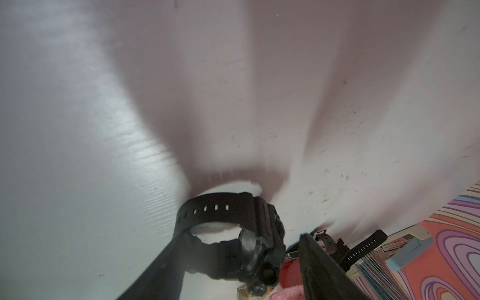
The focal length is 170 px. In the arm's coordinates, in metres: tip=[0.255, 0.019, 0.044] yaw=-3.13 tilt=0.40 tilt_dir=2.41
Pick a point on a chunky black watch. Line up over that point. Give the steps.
Chunky black watch: at (261, 234)
Going straight down, the gripper lands at: (232, 209)
Gap right in the image ≈ 0.016 m
Gap up in the image ≈ -0.014 m
Image right, in the arm's axes = (cos(yaw), sin(yaw)) = (cos(-3.13), sin(-3.13)) = (-1.000, -0.012)
Image up, in the arm's axes = (-sin(yaw), cos(yaw)) = (0.012, -1.000)
Move = gap right × image right + gap up × image up = 0.016 × (-1.000, -0.012) + (-0.014) × (0.012, -1.000) = (-0.016, 0.014) m
New position = tip + move = (0.255, 0.019) + (-0.016, 0.014) = (0.239, 0.033) m
Distance to move = √((-0.016)² + 0.014²) = 0.021 m
Lined up before the move (within 0.02 m)? 0.021 ≥ 0.02, so no
